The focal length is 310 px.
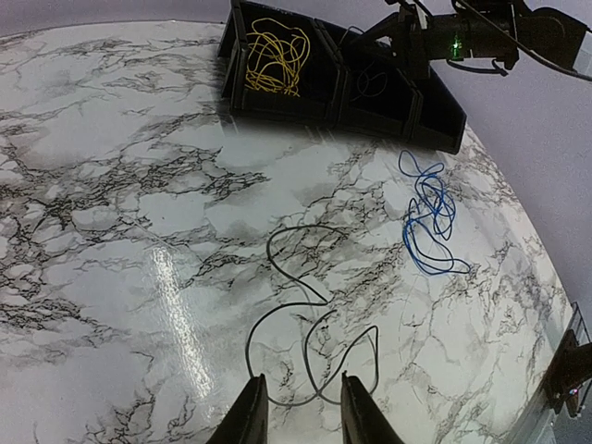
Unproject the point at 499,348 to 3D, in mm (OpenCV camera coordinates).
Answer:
(254, 154, 325)

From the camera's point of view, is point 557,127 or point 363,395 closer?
point 363,395

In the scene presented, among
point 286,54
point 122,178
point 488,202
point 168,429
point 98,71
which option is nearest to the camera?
point 168,429

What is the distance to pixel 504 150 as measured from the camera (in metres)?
0.604

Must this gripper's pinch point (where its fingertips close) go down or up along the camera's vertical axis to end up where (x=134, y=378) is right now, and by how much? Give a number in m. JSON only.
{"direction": "down", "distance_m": 0.048}

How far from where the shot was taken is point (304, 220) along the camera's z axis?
11.59 inches

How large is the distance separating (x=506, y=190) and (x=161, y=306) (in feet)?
2.115

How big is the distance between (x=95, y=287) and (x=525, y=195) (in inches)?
30.35

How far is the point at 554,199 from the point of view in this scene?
52.5cm

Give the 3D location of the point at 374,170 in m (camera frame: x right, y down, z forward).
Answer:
(0.089, -0.071, 0.376)

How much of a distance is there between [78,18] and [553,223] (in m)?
0.966

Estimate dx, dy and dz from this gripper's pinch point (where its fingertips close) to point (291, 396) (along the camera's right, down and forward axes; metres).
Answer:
(-0.008, 0.072, 0.117)

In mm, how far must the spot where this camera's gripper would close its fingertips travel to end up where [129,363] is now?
149

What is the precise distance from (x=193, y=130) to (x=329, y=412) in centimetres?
28.5

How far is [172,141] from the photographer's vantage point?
0.905 feet

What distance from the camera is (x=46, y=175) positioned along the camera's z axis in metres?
0.205

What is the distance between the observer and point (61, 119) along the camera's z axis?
23.3 cm

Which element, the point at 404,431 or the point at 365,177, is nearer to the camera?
the point at 404,431

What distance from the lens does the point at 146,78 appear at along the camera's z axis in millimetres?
301

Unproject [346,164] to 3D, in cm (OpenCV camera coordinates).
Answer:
(5.2, -7.5, 36.1)

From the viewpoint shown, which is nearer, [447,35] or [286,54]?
[447,35]

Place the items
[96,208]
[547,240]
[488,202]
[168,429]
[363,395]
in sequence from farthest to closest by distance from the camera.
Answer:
[547,240] → [488,202] → [96,208] → [168,429] → [363,395]

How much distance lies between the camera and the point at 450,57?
0.985 feet

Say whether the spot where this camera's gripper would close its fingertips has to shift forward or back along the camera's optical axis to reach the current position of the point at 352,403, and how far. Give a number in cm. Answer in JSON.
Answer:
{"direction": "back", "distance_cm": 2.0}

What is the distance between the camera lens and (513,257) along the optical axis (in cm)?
43.8

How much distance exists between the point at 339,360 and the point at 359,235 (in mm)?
128

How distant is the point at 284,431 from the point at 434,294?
0.215 meters
